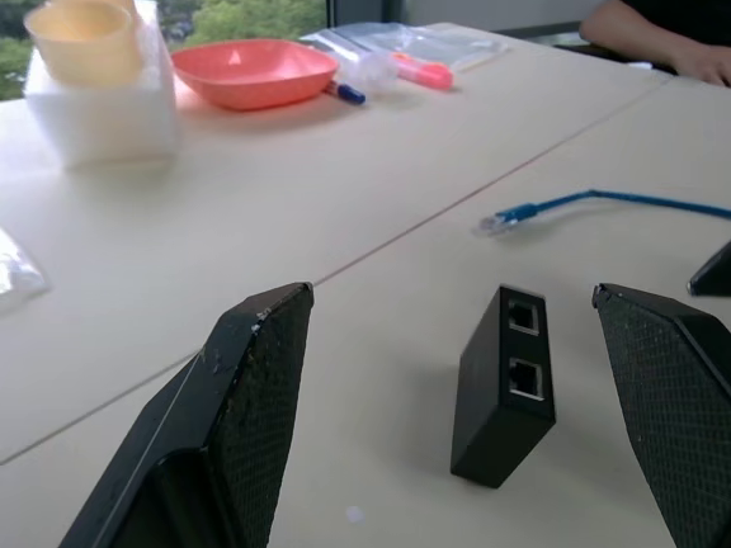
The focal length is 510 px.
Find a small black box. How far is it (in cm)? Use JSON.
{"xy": [505, 405], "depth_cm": 14.4}
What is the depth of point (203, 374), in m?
0.065
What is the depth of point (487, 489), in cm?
16.7
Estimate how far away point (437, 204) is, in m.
0.323
